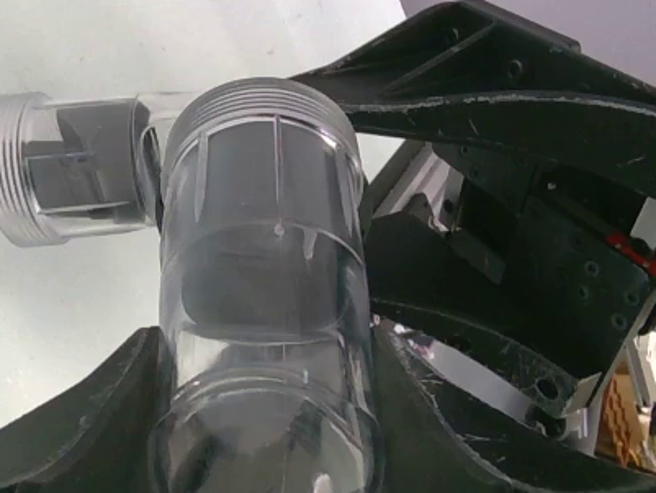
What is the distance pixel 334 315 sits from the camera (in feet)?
0.435

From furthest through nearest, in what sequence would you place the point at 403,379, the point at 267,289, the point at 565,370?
the point at 565,370
the point at 267,289
the point at 403,379

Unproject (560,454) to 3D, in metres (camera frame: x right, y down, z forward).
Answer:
(0.029, 0.026, 0.080)

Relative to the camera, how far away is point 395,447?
0.107m

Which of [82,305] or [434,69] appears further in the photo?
[82,305]

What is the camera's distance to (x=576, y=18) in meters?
0.753

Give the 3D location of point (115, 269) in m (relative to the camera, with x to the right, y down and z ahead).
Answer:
(-0.131, 0.014, 0.387)

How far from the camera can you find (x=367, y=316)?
5.65 inches

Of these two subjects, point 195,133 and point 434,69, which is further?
point 434,69

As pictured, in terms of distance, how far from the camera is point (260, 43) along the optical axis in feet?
1.751

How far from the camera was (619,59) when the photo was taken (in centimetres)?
75.6

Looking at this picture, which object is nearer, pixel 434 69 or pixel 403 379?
pixel 403 379

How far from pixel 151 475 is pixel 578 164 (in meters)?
0.137

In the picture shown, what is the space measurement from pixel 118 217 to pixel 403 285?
10.9cm

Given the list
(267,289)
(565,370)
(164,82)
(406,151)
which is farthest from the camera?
(406,151)

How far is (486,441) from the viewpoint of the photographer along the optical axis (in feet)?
0.276

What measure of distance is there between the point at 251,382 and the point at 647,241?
0.140 meters

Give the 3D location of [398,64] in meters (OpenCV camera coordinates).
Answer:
(0.022, -0.056, 0.202)

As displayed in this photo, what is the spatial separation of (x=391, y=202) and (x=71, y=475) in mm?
620

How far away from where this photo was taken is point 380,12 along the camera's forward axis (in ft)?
2.324

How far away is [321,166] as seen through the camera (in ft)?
0.509

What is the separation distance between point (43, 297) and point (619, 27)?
68.0 centimetres

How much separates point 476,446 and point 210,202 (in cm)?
8.3
